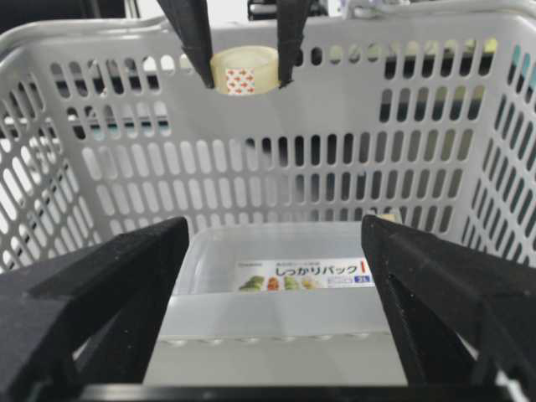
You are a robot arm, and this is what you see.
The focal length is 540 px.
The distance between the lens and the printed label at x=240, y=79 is 23cm.
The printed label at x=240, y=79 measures 1cm across.
